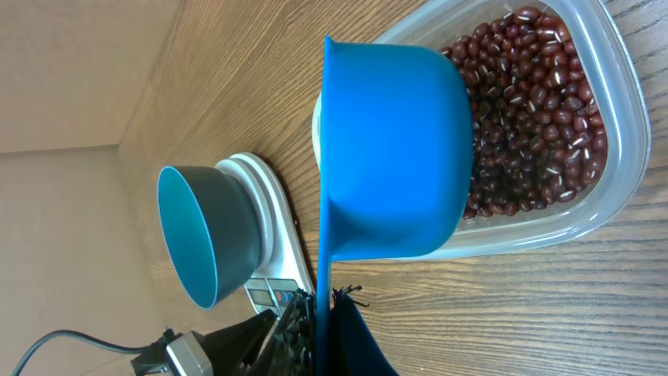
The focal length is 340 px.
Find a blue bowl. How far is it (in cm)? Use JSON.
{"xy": [205, 207], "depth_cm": 32.2}
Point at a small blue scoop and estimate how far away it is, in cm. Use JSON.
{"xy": [395, 120], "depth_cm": 9.2}
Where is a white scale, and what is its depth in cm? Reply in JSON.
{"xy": [282, 276], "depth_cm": 39.9}
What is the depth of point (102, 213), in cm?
100.0
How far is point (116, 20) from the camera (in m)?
0.50
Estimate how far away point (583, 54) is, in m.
0.12
